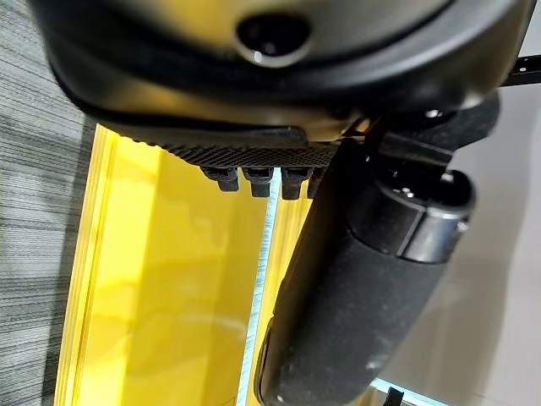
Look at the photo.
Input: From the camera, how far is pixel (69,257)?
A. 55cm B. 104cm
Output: A. 55cm
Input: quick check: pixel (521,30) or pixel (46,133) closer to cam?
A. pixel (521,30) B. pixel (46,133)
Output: A. pixel (521,30)
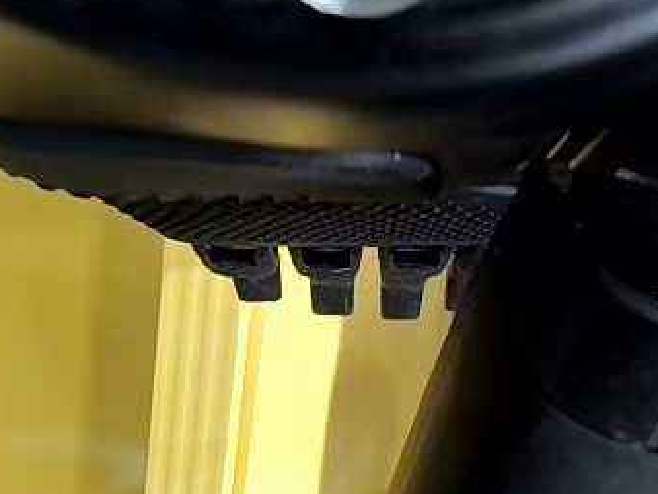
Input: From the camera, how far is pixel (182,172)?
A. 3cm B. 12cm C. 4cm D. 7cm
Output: D. 7cm
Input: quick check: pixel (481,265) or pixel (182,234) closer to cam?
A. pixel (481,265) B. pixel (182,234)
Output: A. pixel (481,265)
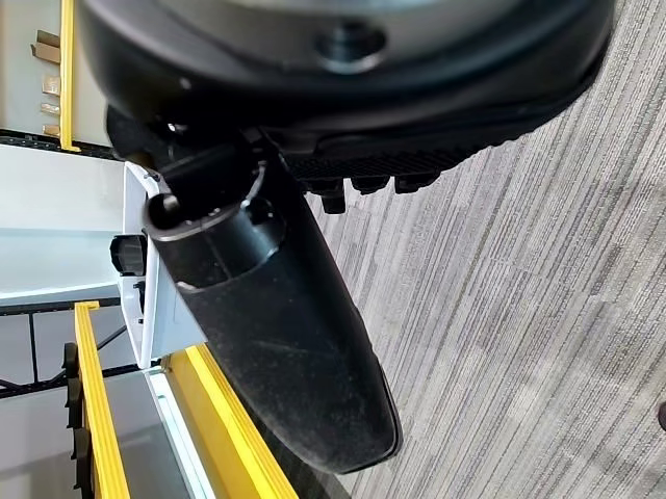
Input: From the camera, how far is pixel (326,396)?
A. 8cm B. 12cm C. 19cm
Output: A. 8cm
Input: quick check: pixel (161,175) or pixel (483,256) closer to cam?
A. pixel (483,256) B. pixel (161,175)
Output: B. pixel (161,175)
